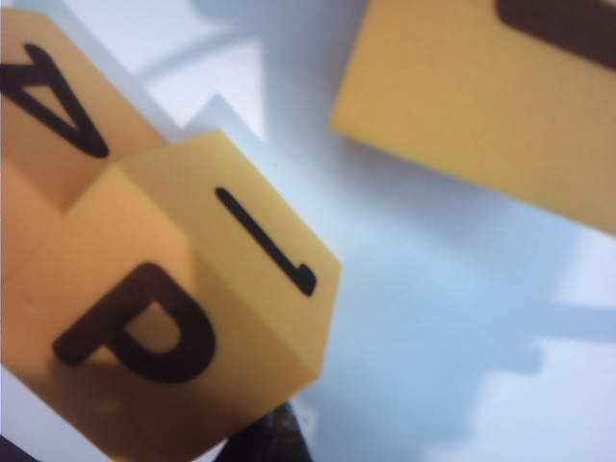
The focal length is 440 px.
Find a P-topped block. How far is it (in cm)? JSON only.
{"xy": [167, 317], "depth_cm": 7.5}
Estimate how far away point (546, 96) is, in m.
0.060
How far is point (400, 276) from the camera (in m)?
0.126
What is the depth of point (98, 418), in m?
0.084
